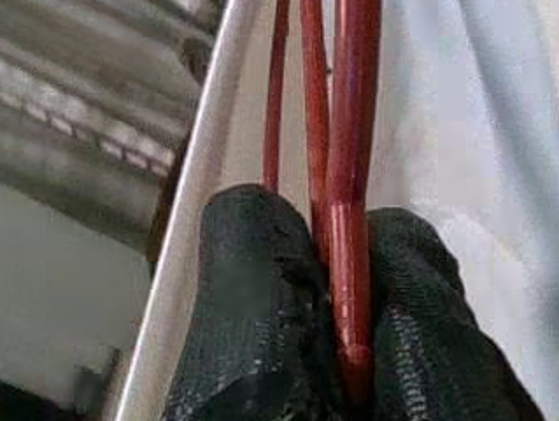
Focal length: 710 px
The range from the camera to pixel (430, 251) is 0.08 metres.
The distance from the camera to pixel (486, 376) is 0.06 metres.
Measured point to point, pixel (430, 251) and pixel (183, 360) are 0.03 metres apart.
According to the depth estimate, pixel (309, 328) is 0.07 metres from the camera.
